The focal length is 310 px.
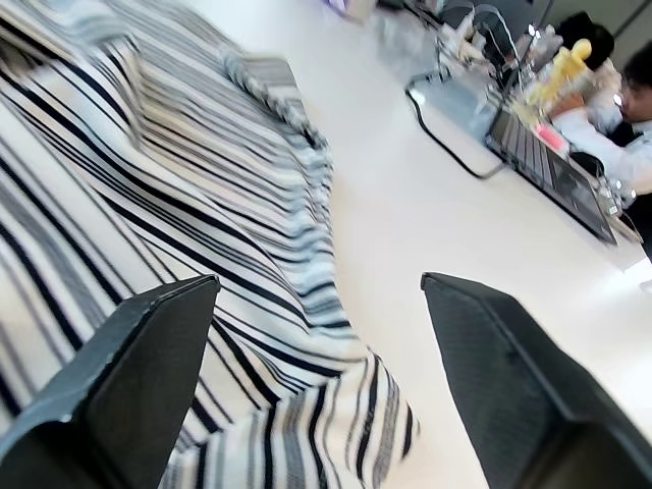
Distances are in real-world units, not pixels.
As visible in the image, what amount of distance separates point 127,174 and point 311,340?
0.374 feet

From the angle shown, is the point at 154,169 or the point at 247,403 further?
the point at 154,169

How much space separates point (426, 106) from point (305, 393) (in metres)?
0.488

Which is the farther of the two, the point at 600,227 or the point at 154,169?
the point at 600,227

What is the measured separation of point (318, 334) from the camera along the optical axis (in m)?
0.144

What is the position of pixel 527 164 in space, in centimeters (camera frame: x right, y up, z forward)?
(33.8, 16.4, 51.5)

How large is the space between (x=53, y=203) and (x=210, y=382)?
3.53 inches

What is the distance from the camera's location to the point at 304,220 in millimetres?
186

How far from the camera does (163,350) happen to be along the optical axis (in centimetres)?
7.0

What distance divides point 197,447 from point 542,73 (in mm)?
1072

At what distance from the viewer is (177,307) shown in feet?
0.250

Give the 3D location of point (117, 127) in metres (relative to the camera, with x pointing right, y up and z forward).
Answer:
(-0.100, 0.066, 0.150)

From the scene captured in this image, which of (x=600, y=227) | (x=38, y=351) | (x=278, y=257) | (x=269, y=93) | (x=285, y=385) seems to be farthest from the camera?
(x=600, y=227)

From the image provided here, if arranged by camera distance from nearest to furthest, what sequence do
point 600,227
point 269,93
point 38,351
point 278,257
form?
point 38,351
point 278,257
point 269,93
point 600,227

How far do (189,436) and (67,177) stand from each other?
0.367ft

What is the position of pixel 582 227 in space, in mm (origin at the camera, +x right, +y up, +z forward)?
(408, 56, 489)

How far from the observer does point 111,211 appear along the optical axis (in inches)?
5.08

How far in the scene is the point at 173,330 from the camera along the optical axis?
2.93 inches

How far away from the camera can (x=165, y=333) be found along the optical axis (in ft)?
0.232

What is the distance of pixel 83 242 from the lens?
0.375 feet

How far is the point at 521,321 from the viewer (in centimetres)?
6.4

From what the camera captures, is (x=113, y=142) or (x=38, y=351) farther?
(x=113, y=142)

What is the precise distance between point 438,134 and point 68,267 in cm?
44.2
